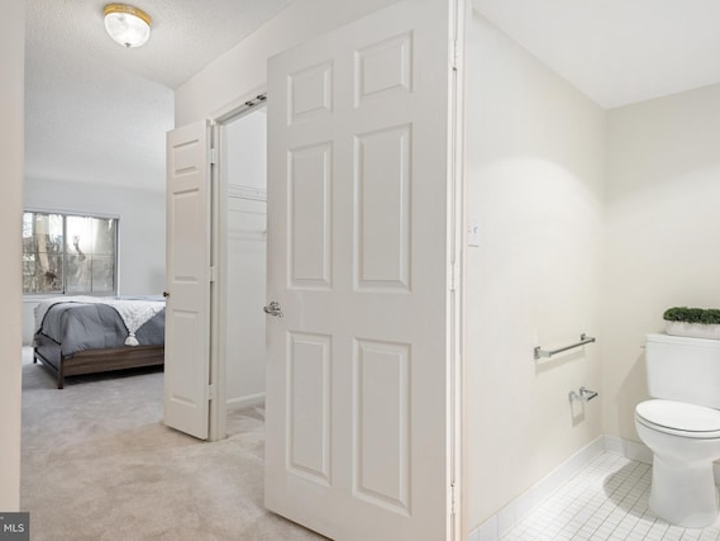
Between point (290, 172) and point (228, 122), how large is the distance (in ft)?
3.95

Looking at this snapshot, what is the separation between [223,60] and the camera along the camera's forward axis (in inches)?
107

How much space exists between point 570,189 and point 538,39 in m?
0.82

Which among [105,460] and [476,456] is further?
[105,460]

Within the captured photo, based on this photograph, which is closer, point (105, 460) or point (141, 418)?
point (105, 460)

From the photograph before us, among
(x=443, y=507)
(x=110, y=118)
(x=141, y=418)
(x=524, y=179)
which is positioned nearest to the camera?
(x=443, y=507)

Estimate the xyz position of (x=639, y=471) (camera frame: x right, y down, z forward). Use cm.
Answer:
(155, 112, 255)

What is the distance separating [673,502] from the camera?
2.05 metres

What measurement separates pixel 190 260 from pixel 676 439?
2754 mm

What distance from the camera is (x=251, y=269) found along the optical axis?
3559mm

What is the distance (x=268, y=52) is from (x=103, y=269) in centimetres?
588

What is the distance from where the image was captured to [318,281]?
1.78 m

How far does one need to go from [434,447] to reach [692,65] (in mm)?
2280

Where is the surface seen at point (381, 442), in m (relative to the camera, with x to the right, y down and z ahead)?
(0.07, 0.61, 1.59)

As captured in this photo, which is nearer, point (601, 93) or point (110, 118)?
point (601, 93)

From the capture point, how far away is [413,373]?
152 cm

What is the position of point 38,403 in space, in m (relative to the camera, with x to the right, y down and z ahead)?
(-2.57, 1.06, 3.52)

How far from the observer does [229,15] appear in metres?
2.30

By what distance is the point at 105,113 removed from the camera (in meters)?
3.74

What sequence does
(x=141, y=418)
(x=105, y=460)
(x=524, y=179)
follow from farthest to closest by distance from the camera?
(x=141, y=418), (x=105, y=460), (x=524, y=179)

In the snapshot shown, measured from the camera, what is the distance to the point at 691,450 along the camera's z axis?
195 centimetres

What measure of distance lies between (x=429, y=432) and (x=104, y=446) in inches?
86.5

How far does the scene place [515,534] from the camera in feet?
6.23
